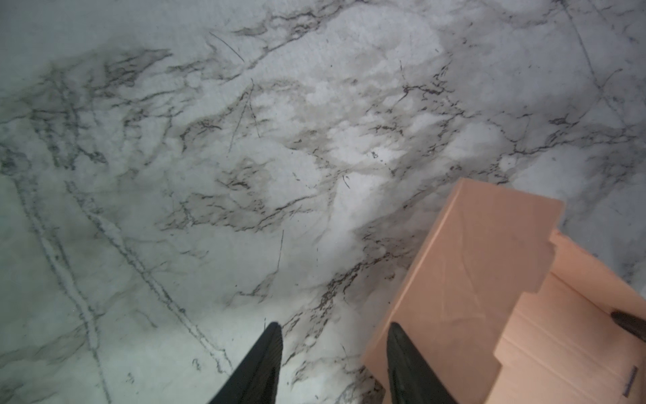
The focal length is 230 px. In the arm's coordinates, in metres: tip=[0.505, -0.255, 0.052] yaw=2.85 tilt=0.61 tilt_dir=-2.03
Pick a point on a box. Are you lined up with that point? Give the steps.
Box: pixel (535, 309)
Spot straight below the gripper: (322, 306)
Error right in the image ≈ 0.134 m
Error up in the image ≈ -0.005 m
Image right, in the arm's axes = (cos(yaw), sin(yaw)) = (cos(2.85), sin(2.85)) = (-0.958, 0.287)
Image up, in the arm's axes = (-sin(yaw), cos(yaw)) = (-0.287, -0.958)
Move = error right × image right + error up × image up = 0.134 × (-0.958, 0.287) + (-0.005) × (-0.287, -0.958) = (-0.127, 0.043) m
Goal = tip + move = (0.505, -0.255) + (-0.127, 0.043) = (0.378, -0.212) m
Length of the move = √((-0.127)² + 0.043²) = 0.134 m
Lined up (within 0.02 m)? 0.134 ≥ 0.02, so no
